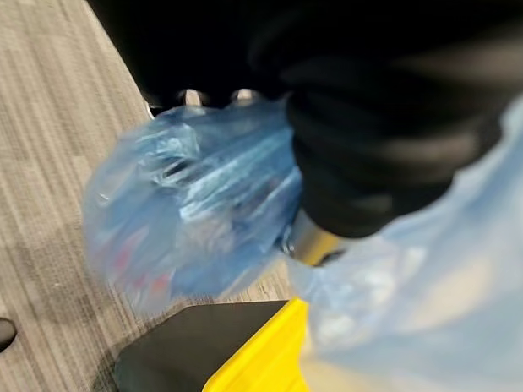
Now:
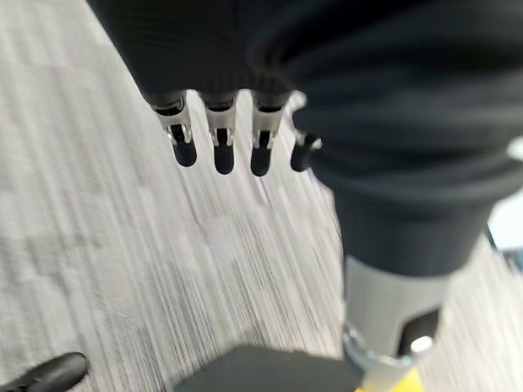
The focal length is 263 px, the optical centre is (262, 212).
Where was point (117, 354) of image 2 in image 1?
[55, 322]
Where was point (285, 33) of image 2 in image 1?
on the gripper
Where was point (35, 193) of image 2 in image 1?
out of view
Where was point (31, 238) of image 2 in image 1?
out of view
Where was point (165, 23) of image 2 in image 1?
on the gripper
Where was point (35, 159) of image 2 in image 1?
out of view
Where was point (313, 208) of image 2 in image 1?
hidden
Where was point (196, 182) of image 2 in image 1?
hidden
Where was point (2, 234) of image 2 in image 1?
out of view
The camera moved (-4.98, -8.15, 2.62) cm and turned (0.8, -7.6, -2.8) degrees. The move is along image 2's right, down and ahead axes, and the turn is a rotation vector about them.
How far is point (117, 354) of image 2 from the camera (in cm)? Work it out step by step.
In image 1: (55, 322)
Lens distortion: small
With the camera's turn undone = (55, 322) rotated by (-0.8, 7.6, 2.8) degrees = (101, 308)
Parallax in y = 308 - 354 = -46 px
Pixels from centre = 308 - 212 = 96 px
Depth = (focal length * move down - pixels from centre * move ahead) / parallax = (263 * (-8.15) - 96 * 2.62) / (-46) = (-2143.45 - 251.52) / (-46) = -2394.97 / (-46) = 52.1 cm
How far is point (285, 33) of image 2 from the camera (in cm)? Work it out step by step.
In image 1: it moves with the camera, so can't triangulate
Depth by eye ~ 5.4 cm
